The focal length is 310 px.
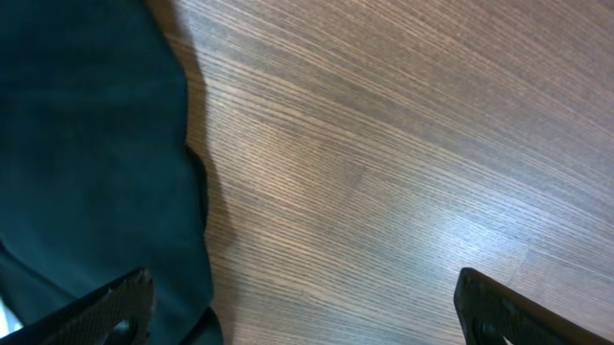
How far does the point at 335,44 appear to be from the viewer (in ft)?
0.619

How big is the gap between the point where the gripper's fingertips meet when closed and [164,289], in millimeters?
86

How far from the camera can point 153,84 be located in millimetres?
153

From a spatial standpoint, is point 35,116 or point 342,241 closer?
point 35,116

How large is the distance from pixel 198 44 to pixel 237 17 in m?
0.027

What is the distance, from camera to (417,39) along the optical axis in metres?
0.200

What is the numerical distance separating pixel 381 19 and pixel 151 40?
133 mm

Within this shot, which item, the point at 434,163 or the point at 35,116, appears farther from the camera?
the point at 434,163

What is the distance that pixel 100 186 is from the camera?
149mm

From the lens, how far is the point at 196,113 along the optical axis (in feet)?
0.583

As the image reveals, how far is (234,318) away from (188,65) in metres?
0.160

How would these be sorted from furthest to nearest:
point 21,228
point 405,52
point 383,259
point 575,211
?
point 575,211
point 383,259
point 405,52
point 21,228

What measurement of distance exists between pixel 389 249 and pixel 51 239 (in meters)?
0.196

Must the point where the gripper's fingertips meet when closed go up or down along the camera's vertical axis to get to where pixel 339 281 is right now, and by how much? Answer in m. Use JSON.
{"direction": "down", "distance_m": 0.042}

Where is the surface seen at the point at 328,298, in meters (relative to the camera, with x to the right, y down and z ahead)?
(0.015, 0.088, 0.217)

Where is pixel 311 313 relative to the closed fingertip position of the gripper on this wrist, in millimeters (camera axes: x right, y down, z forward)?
(4, 64, 121)

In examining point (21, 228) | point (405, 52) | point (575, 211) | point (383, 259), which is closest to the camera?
point (21, 228)

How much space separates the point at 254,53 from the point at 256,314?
0.167m

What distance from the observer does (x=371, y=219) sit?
21.4cm

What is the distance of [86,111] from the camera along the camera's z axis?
0.496 feet

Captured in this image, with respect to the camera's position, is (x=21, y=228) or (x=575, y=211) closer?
(x=21, y=228)

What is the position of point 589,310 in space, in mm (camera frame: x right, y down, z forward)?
(256, 125, 280)

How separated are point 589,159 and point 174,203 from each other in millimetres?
311

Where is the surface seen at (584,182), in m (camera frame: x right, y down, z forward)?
(0.227, 0.008, 0.252)

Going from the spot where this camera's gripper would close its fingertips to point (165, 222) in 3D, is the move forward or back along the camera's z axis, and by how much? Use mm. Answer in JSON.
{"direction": "forward", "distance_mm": 57}

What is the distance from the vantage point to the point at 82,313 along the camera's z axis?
66mm

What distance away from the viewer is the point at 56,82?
145mm
